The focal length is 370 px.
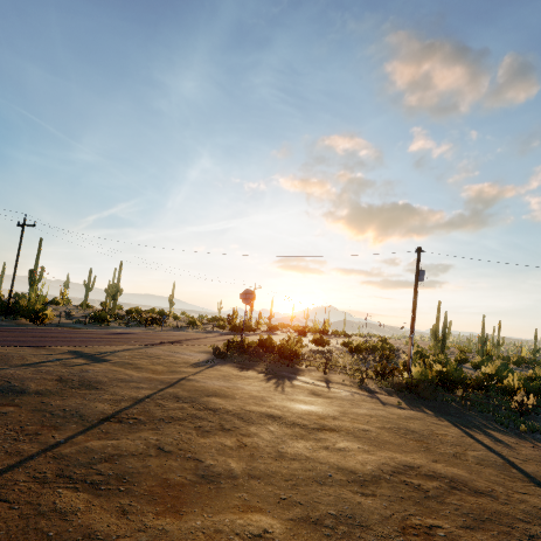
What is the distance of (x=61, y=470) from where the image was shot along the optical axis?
626 cm

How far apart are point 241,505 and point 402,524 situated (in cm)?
271

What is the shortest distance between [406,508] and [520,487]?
384 cm

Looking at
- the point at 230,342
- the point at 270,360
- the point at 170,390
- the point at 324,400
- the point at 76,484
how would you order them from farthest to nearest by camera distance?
the point at 230,342 > the point at 270,360 > the point at 324,400 > the point at 170,390 > the point at 76,484

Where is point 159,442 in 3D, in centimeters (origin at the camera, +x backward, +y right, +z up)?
(-808, -250, -385)

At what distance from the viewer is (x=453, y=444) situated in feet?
37.4

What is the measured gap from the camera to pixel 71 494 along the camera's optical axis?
5556 mm

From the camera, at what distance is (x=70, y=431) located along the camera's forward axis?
317 inches

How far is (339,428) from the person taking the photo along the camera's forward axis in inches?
441

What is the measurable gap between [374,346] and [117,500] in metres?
45.4

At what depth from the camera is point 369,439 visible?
10.6 meters

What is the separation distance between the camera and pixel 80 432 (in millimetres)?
8089

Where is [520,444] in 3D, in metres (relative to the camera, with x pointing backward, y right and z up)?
(-12.64, 8.43, -5.92)

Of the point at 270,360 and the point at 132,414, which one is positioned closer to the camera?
the point at 132,414

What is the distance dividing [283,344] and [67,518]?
21.2m

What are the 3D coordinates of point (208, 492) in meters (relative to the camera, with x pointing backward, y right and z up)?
(-6.30, -1.09, -3.89)

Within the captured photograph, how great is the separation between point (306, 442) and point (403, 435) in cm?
388

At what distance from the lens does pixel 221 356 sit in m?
23.1

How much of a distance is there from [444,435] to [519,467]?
8.31ft

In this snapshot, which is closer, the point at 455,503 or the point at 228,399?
the point at 455,503

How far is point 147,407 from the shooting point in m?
10.6

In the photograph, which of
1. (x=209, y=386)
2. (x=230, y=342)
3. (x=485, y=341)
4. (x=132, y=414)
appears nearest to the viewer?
(x=132, y=414)

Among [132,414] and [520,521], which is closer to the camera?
[520,521]
